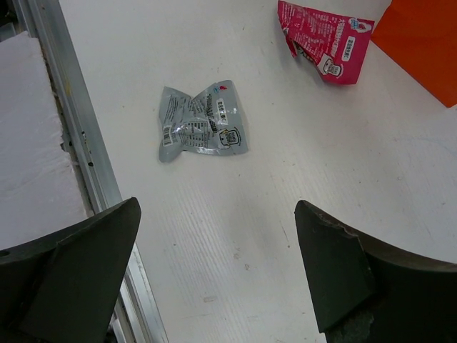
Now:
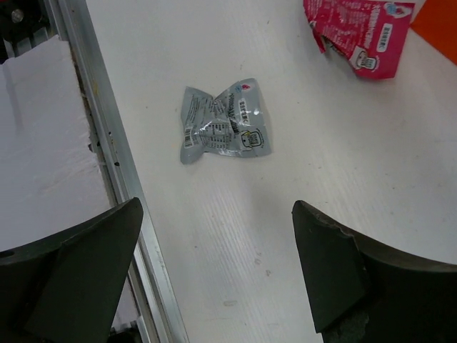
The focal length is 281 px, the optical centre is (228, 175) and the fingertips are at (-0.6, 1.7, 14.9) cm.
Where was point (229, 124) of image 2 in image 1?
[208, 123]
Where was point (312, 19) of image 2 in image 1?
[285, 26]
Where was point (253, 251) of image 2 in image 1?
[232, 246]
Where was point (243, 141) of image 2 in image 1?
[221, 140]
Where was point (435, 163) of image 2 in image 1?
[394, 160]
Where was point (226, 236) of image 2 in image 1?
[205, 232]
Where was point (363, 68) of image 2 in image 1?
[329, 74]
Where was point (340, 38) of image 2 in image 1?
[310, 45]
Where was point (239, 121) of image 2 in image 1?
[217, 120]
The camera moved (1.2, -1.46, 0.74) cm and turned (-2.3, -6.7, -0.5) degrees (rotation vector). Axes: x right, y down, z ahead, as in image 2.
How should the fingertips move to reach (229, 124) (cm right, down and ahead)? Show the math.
Match in image 1: (208, 123)
Lens distortion: small
Without the rotation = (208, 123) rotated by (2.3, 6.7, 0.5) degrees = (241, 111)
Parallax in y = 111 - 124 = -13 px
Pixels from centre = 111 - 175 = -64 px
Depth = (focal length × move down - pixels from centre × move ahead) / parallax = (281 × (-1.46) - (-64) × 0.74) / (-13) = (-410.26 - (-47.36)) / (-13) = -362.9 / (-13) = 27.9 cm
Right of the camera = (x - centre x) × depth / focal length = (229 - 228) × 27.9 / 281 = 0.1 cm
Down from the camera = (y - centre y) × depth / focal length = (124 - 175) × 27.9 / 281 = -5.1 cm
Offset = (right, down, depth) - fingertips = (0.1, -5.1, 27.9) - (-0.6, 1.7, 14.9) = (0.7, -6.8, 13.0) cm
Between the fingers? no
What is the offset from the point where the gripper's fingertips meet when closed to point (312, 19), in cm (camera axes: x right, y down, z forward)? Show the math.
Match in image 1: (285, 26)
Lens distortion: small, but the parallax is too slight for a reliable depth
Estimated depth ≈ 26.6 cm
Right of the camera ≈ 8.0 cm
Down from the camera ≈ -15.0 cm
Offset = (right, down, depth) - fingertips = (8.0, -15.0, 26.6) - (-0.6, 1.7, 14.9) = (8.6, -16.7, 11.7) cm
Between the fingers? no
